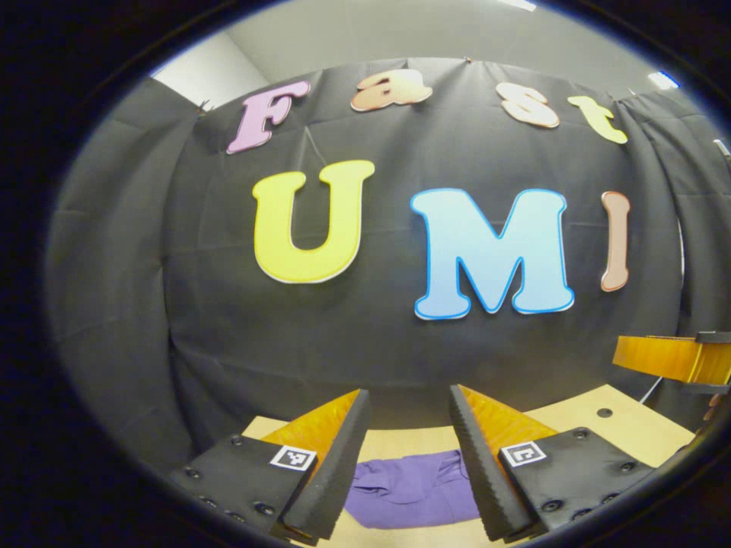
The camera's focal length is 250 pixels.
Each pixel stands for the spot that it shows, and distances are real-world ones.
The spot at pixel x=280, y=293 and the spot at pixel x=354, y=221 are 27.9 cm apart.
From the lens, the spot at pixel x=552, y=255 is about 46.2 cm away.
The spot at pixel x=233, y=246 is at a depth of 63.1 cm.
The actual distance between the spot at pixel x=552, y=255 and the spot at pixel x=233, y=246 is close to 85.6 cm.
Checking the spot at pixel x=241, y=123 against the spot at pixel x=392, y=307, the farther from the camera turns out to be the spot at pixel x=241, y=123.
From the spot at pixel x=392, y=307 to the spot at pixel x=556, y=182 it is 57.7 cm.
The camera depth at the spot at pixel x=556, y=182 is 45.1 cm.
